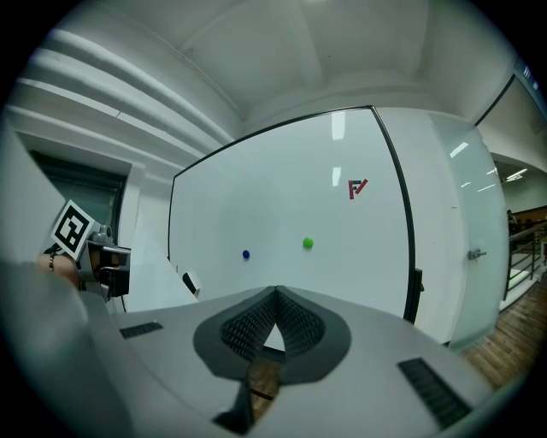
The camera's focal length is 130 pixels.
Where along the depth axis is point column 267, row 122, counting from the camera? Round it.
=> Maybe 160 centimeters.
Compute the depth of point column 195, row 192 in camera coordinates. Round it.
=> Somewhere near 63 centimeters.
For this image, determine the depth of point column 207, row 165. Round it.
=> Depth: 62 centimeters.
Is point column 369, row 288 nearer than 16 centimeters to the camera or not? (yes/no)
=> no
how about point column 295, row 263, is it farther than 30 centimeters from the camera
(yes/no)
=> yes
